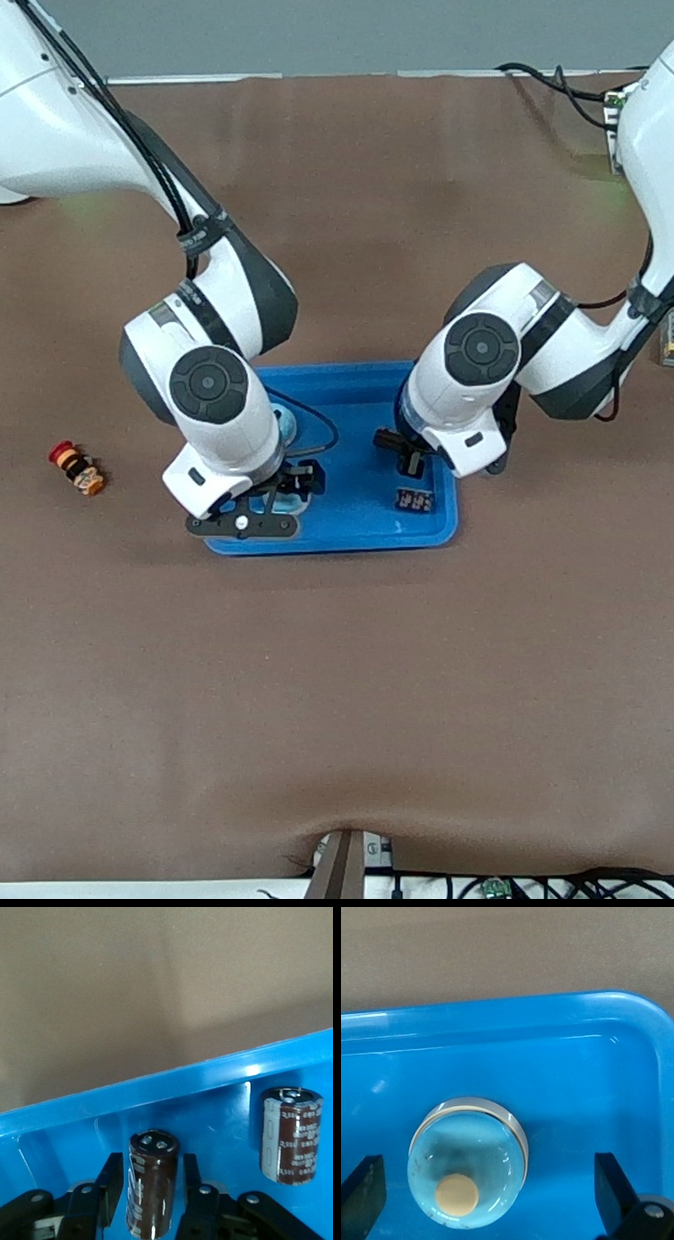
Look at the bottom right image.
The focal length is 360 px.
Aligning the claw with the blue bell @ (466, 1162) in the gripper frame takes 1.1cm to the left and 0.1cm down.
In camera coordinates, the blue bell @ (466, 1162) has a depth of 16.5cm.
